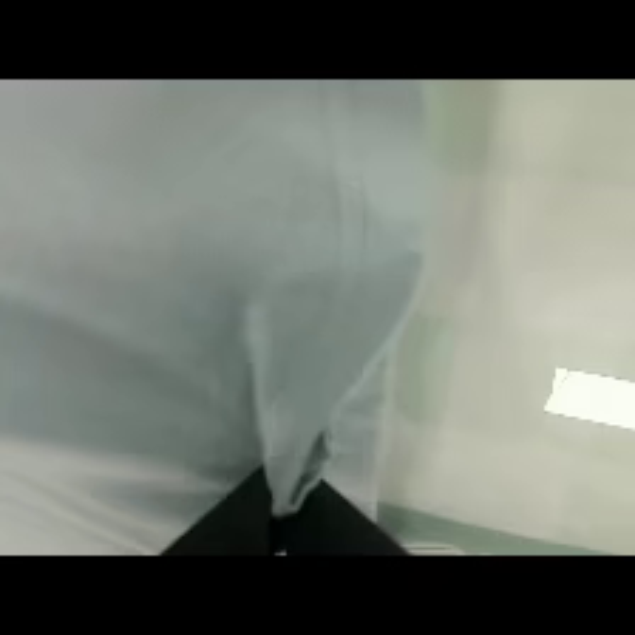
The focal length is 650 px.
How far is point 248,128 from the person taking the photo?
15.8cm

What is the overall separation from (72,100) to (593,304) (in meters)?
0.141

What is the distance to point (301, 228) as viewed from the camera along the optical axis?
0.170 m

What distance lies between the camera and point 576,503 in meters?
0.204

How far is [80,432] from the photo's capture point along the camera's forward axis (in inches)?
8.97

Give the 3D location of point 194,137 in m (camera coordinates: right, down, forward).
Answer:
(-0.020, -0.054, 0.163)

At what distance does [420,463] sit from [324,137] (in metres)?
0.111

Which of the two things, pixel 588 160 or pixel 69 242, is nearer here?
pixel 588 160

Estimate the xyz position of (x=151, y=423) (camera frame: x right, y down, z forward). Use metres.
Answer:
(-0.042, 0.023, 0.219)

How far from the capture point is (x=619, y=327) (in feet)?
0.540

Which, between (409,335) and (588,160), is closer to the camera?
(588,160)

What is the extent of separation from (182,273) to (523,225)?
9.1 centimetres

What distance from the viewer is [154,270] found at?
0.188 m

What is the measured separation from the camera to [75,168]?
0.586 feet

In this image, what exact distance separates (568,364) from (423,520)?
0.083 m

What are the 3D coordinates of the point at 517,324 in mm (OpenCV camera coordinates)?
(64, -8, 172)

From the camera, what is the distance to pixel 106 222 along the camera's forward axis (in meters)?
0.184

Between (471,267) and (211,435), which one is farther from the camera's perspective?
(211,435)

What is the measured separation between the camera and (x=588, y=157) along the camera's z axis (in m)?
0.143

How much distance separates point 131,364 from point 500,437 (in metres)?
0.116

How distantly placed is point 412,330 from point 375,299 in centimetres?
1.5
